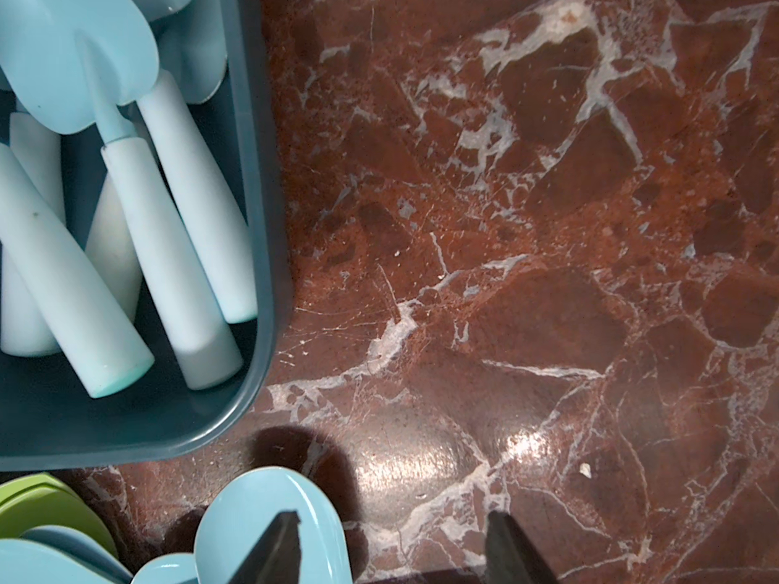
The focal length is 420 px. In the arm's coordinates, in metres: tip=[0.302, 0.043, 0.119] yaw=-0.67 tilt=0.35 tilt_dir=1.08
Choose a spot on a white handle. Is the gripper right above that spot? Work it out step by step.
White handle: pixel (109, 355)
Going straight down, the gripper lands at: (409, 371)
Gap right in the picture ~ -0.118 m
Gap up in the picture ~ 0.017 m
Picture right, in the arm's axes = (cos(yaw), sin(yaw)) = (cos(-0.67), sin(-0.67)) = (0.784, -0.621)
Picture up, in the arm's axes = (-sin(yaw), cos(yaw)) = (0.621, 0.784)
Move = gap right * picture right + gap up * picture up = -0.118 * (0.784, -0.621) + 0.017 * (0.621, 0.784) = (-0.082, 0.087) m
New position = tip + move = (0.302, 0.043) + (-0.082, 0.087) = (0.220, 0.130) m
Distance to move = sqrt((-0.082)**2 + 0.087**2) = 0.120 m
Lined up (within 0.02 m)? 0.120 >= 0.02, so no
